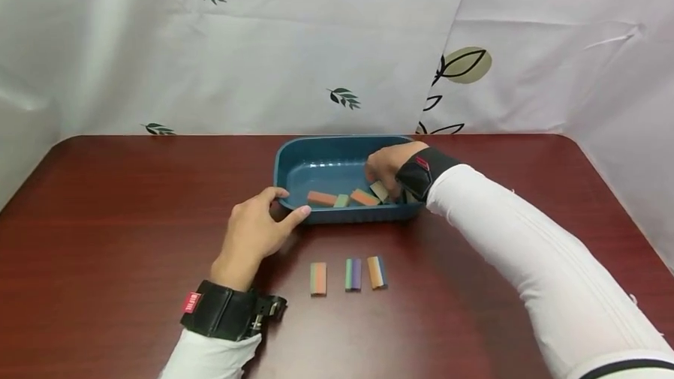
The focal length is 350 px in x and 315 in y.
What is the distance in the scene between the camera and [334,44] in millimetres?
518

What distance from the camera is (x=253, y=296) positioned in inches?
15.53

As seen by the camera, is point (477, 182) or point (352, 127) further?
point (352, 127)

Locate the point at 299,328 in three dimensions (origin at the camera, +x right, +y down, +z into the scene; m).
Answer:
(-0.045, 0.190, 0.451)

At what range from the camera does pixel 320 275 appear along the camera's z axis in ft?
1.576

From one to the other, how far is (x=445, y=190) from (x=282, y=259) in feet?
0.853

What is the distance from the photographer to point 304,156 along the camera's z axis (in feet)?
1.960

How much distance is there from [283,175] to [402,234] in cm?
22.2

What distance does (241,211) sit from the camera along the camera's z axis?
0.440 metres

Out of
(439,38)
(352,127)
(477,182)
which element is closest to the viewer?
(477,182)

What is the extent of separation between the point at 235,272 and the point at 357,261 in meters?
0.173

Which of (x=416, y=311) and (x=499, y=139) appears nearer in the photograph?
(x=416, y=311)

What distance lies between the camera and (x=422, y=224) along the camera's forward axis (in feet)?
1.839

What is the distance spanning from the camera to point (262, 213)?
0.436 m

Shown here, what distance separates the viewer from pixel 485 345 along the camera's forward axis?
444 mm

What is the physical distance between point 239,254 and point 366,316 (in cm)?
18.7

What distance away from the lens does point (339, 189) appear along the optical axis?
581 millimetres

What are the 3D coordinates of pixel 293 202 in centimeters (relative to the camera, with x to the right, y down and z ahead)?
(-6.8, 2.2, 55.7)

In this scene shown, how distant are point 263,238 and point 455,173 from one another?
0.233 metres

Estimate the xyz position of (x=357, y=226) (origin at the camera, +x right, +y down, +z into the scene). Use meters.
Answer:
(0.032, 0.064, 0.553)

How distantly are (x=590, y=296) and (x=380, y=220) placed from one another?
313mm

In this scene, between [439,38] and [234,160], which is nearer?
[439,38]

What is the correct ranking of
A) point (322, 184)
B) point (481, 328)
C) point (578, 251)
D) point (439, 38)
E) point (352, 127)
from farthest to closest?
point (352, 127) > point (322, 184) > point (439, 38) > point (481, 328) > point (578, 251)
